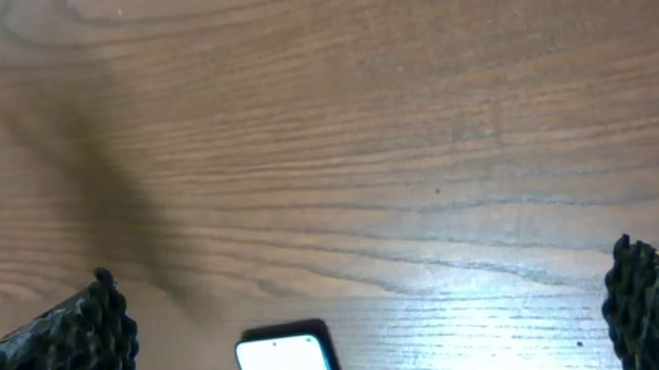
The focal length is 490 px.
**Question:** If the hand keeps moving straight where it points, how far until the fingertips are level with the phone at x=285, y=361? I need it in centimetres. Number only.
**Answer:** 16.2

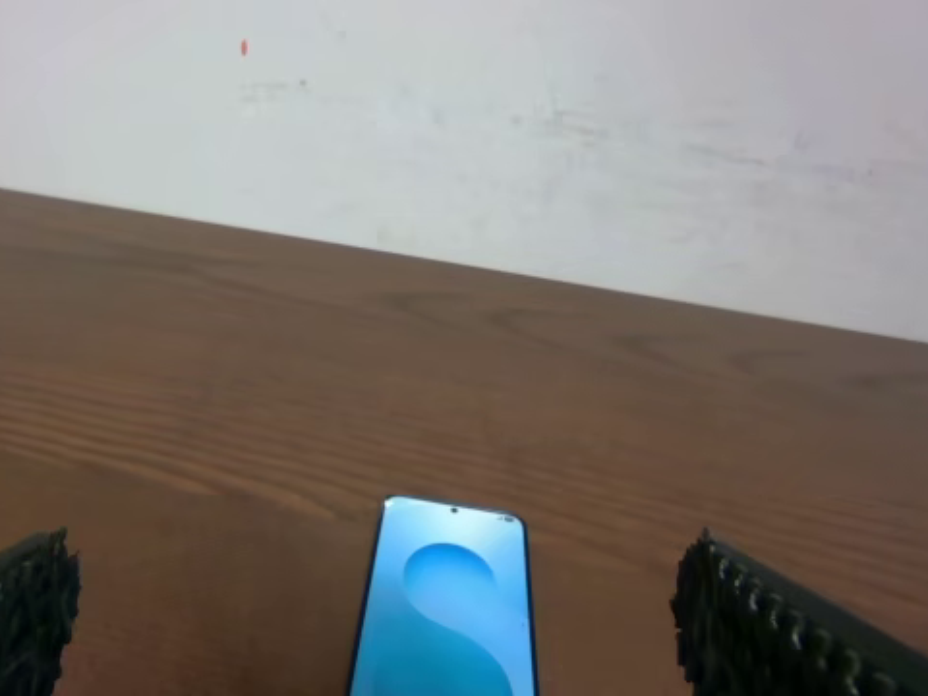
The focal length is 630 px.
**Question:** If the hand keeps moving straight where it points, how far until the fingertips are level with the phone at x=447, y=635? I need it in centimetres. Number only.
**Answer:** 11.2

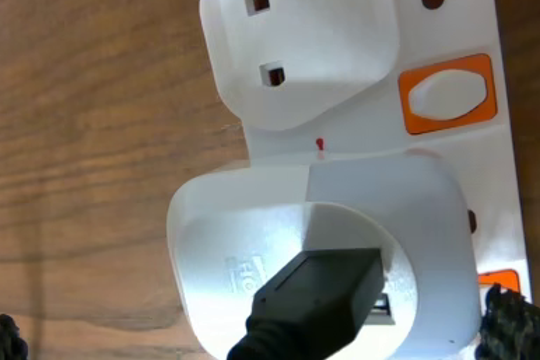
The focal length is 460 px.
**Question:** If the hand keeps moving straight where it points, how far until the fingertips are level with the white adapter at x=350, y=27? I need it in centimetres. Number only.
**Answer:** 3.9

